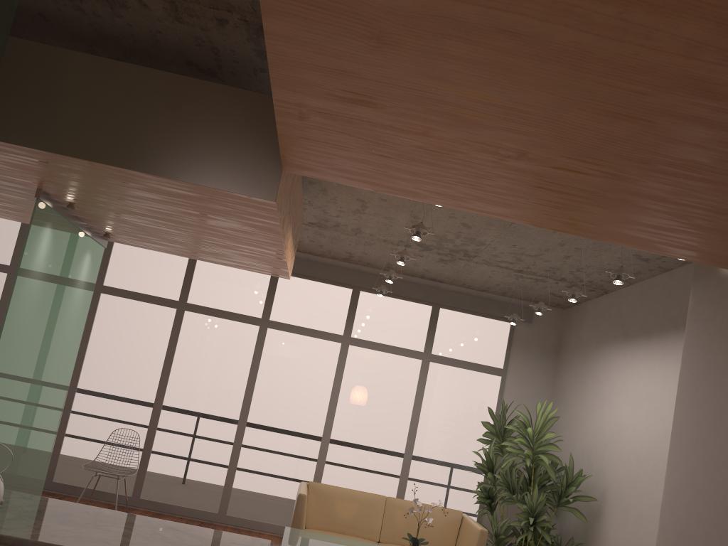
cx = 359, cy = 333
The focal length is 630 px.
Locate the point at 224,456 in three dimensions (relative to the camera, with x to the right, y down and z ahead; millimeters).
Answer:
(-1608, 1461, 7463)

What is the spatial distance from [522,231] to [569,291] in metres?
0.67

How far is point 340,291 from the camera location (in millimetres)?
7779

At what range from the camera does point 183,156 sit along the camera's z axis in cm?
333

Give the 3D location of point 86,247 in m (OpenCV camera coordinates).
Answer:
(-2.17, -0.69, 4.98)

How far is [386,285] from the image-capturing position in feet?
25.5

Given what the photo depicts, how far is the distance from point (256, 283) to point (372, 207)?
2628mm

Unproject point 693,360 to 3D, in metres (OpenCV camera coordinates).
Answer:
(2.00, 0.16, 3.75)

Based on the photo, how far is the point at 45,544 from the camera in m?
2.39

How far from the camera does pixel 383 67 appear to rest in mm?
2161

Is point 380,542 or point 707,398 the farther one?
point 380,542

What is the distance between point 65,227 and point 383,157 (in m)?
2.76

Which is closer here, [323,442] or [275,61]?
[275,61]

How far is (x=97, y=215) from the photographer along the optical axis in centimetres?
449

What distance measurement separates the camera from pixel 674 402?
202 inches

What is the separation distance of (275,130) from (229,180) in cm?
37

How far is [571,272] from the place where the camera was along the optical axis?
6292 mm

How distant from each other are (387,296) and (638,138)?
557 cm

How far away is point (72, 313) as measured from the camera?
4.99m

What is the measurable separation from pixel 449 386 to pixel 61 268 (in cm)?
469

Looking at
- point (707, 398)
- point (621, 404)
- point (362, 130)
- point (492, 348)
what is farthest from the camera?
point (492, 348)

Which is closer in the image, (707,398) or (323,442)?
(707,398)

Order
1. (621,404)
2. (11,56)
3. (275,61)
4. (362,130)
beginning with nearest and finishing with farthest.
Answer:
(275,61)
(362,130)
(11,56)
(621,404)
